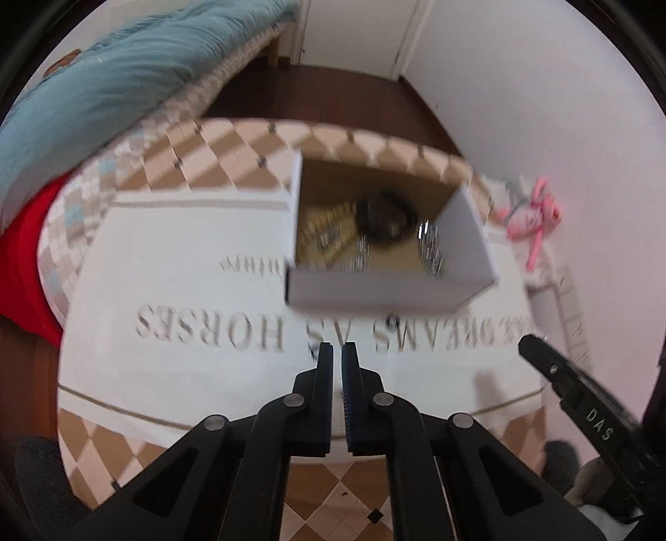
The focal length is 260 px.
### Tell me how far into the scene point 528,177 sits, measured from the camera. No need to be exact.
70 cm.

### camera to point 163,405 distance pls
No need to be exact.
Estimated at 16 cm.

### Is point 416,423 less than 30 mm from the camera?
nope

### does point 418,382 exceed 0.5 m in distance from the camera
nope

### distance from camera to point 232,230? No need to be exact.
24 cm, roughly.

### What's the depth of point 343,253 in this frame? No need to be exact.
Point 343,253 sits about 25 cm away.

